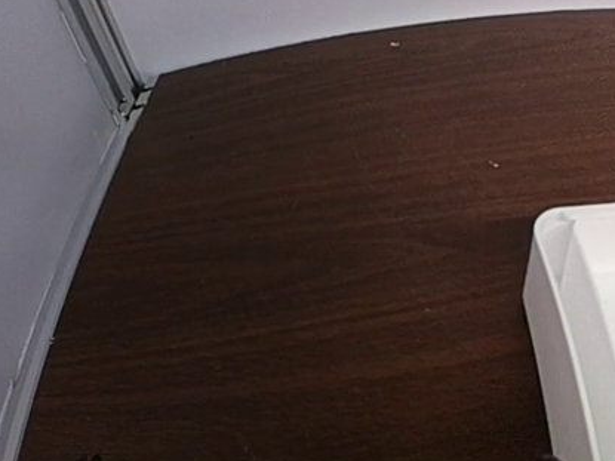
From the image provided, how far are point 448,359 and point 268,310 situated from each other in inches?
3.12

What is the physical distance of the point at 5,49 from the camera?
11.60 inches

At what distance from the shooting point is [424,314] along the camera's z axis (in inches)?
7.70

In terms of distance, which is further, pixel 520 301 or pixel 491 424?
pixel 520 301

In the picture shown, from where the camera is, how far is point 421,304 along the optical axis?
19.9 cm

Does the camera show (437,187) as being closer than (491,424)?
No

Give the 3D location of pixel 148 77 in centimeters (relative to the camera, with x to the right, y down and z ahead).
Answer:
(-15.4, -14.7, 45.1)

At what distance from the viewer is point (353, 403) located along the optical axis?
0.18 meters

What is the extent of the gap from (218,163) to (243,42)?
0.18m

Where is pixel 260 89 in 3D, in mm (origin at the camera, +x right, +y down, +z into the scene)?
(-35, -102, 352)

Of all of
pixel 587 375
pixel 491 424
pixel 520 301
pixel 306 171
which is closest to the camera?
pixel 587 375

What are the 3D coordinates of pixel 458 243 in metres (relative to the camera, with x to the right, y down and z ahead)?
(0.068, 0.006, 0.216)

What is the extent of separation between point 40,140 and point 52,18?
11.2 cm

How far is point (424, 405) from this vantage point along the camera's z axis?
0.17 metres

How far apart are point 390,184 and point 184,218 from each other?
0.370ft

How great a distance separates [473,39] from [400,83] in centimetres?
8.4

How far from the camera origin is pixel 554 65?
0.986 ft

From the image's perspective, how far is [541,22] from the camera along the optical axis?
0.35 meters

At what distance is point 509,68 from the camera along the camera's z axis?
1.010ft

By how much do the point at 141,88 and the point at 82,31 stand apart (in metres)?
0.09

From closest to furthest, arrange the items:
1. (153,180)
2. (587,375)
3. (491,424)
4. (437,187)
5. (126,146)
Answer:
(587,375), (491,424), (437,187), (153,180), (126,146)

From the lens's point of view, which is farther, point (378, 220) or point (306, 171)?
point (306, 171)

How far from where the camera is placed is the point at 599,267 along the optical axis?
177 millimetres
